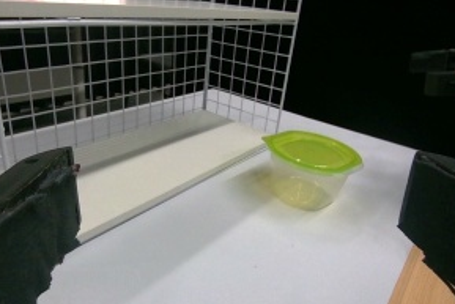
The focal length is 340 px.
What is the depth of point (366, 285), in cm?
29.5
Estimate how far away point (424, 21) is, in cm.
89.3
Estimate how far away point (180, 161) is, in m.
0.439
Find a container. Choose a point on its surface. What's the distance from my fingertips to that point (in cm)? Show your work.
Where the fingertips would meet: at (237, 174), depth ≈ 11.4 cm
Container: at (315, 163), depth ≈ 36.6 cm
Ahead = object depth − fingertip depth = 36.6 − 11.4 = 25.2 cm
Right of the fingertips ≈ 10.6 cm
Down from the fingertips ≈ 0.5 cm
Straight-line distance = √(ahead² + right² + down²) = √(25.2² + 10.6² + 0.5²) = 27.3 cm
